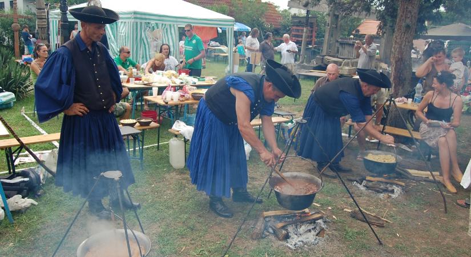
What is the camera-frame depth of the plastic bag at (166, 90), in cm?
723.4
